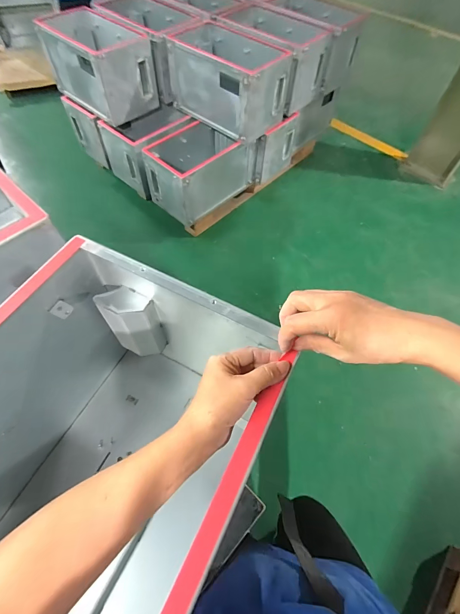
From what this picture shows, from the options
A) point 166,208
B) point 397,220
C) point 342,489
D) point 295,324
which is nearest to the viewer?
point 295,324

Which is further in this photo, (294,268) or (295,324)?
(294,268)

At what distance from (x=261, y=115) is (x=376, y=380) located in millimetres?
1354

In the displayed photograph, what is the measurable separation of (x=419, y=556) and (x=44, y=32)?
9.014 feet

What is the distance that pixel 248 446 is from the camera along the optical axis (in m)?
0.265

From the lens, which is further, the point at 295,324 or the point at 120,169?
the point at 120,169

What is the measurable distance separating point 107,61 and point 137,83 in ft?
0.575

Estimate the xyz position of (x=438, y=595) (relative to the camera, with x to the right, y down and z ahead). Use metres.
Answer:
(0.680, 0.939, 1.005)

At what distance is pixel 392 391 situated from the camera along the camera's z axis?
4.298 feet

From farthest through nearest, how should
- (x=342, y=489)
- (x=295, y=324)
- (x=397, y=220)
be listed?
1. (x=397, y=220)
2. (x=342, y=489)
3. (x=295, y=324)

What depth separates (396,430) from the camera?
1.278 metres

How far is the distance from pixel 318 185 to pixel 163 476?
2185 millimetres

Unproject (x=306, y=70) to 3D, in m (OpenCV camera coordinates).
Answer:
(0.394, -1.212, 1.583)

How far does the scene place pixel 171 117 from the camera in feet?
6.272

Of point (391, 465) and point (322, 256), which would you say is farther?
point (322, 256)

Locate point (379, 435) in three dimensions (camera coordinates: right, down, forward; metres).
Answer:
(0.632, 0.541, 1.301)

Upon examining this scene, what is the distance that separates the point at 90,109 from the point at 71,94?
0.490 feet

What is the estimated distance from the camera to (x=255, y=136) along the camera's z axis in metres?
1.577

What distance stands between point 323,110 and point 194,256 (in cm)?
132.5

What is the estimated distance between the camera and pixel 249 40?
1.569 meters

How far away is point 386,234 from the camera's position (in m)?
1.783

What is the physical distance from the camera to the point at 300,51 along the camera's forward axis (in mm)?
1463

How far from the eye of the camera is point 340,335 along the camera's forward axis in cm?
25.2
